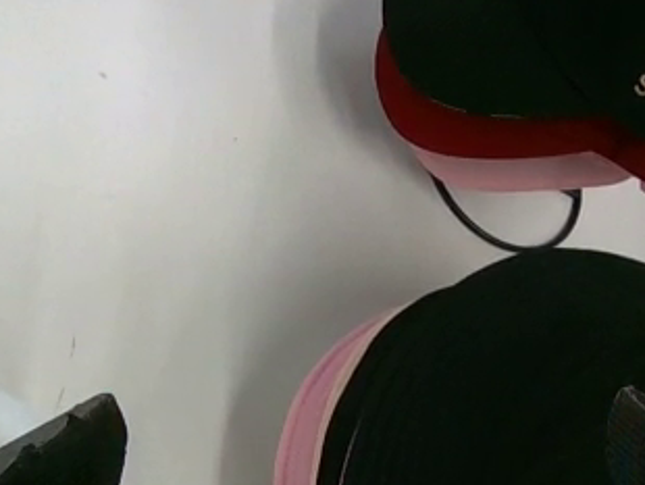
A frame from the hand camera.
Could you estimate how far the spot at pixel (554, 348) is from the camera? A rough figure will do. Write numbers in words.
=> thirty centimetres
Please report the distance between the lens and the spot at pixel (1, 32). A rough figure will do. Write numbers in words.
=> forty-four centimetres
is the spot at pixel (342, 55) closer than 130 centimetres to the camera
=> yep
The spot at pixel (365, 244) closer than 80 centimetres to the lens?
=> yep
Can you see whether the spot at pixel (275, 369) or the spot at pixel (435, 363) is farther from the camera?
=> the spot at pixel (275, 369)
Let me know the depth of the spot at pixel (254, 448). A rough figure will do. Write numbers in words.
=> forty-two centimetres
